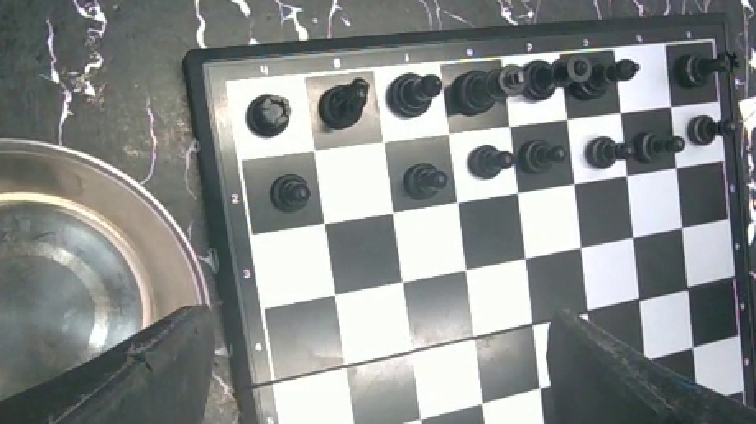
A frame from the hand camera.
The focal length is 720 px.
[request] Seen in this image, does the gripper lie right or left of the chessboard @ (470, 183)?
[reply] left
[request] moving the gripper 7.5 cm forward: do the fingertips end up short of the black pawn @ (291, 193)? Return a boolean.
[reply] true
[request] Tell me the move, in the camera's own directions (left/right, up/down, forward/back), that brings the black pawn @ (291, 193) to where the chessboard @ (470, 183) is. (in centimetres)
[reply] 7.9 right; 0.7 up; 3.0 forward
